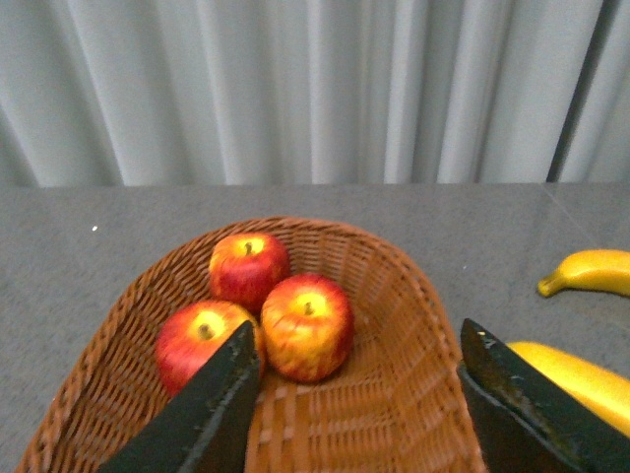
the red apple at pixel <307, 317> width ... 61mm
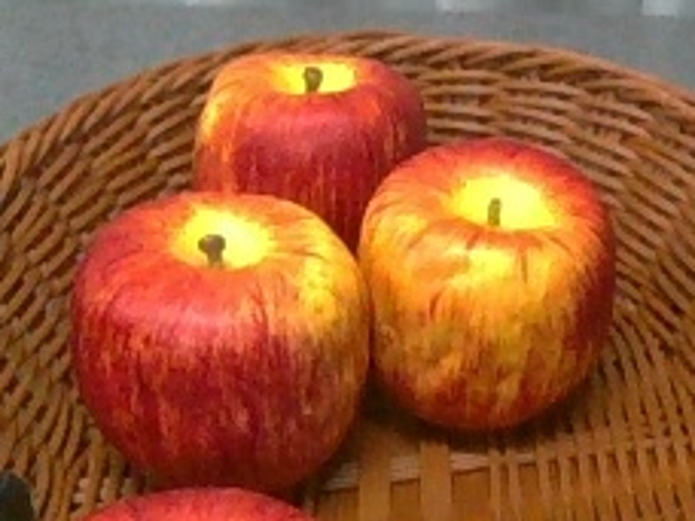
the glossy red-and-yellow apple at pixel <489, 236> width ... 60mm
